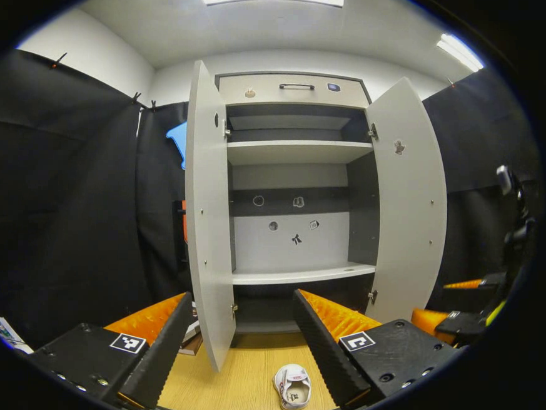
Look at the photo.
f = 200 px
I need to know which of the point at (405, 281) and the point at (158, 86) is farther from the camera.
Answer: Farther: the point at (158, 86)
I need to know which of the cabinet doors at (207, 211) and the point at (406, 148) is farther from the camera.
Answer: Farther: the point at (406, 148)
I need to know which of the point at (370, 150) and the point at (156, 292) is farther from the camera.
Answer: Farther: the point at (156, 292)
